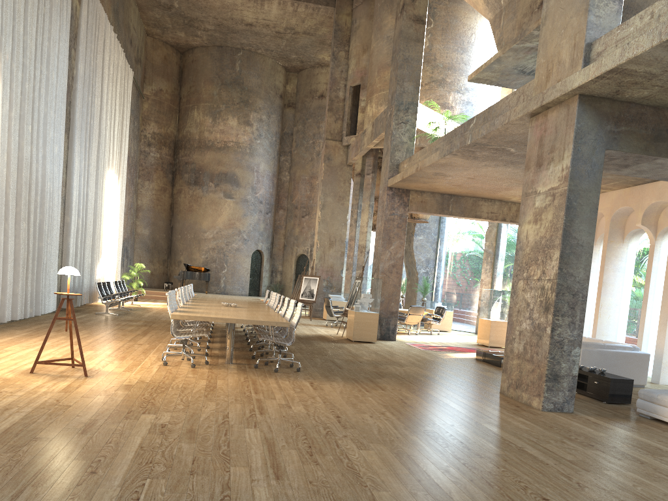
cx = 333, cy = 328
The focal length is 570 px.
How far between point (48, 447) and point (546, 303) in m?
5.75

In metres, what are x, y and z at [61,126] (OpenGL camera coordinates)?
(-6.39, 4.72, -13.46)

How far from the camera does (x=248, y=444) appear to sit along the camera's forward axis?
4.66 meters

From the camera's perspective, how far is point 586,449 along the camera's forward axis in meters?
5.44

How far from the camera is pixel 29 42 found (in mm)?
10855

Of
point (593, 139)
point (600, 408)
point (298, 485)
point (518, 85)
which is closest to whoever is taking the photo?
point (298, 485)

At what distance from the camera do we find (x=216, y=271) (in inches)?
1056

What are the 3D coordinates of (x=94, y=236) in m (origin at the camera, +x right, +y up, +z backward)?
(-7.29, 2.78, -17.43)

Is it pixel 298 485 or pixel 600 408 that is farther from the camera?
pixel 600 408

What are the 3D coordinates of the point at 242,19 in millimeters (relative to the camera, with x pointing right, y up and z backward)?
(-3689, 12429, -23076)

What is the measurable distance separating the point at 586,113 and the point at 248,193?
71.0 ft

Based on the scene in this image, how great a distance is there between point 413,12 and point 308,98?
14513 millimetres

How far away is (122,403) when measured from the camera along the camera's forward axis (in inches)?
223

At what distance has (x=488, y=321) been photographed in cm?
1534

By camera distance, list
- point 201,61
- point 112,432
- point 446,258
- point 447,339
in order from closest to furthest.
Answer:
1. point 112,432
2. point 447,339
3. point 201,61
4. point 446,258

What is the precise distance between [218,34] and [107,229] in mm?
11090

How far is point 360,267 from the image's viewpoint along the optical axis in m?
20.7

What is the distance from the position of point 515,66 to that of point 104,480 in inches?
462

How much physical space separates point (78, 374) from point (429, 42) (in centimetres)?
1484

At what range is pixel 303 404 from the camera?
6353mm

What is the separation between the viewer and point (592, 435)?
19.9ft

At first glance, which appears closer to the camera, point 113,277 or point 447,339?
point 447,339

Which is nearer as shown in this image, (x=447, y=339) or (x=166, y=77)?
(x=447, y=339)
